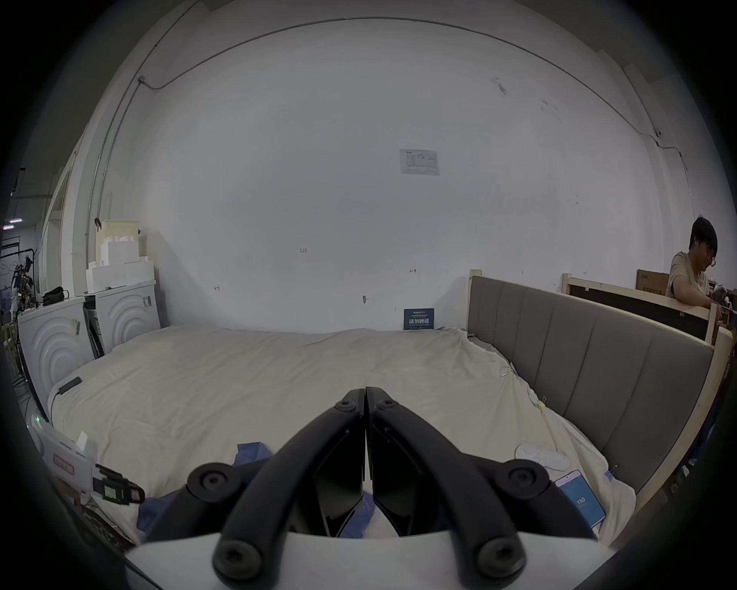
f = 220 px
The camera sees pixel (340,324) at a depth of 1251mm.
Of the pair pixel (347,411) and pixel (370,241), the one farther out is pixel (370,241).
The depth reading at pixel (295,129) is 1052mm.
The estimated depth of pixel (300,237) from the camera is 1175mm.
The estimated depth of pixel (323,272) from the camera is 1206mm.
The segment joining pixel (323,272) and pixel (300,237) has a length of 242mm.
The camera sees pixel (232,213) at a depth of 1150mm.
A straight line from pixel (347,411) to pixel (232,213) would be 1483mm long.
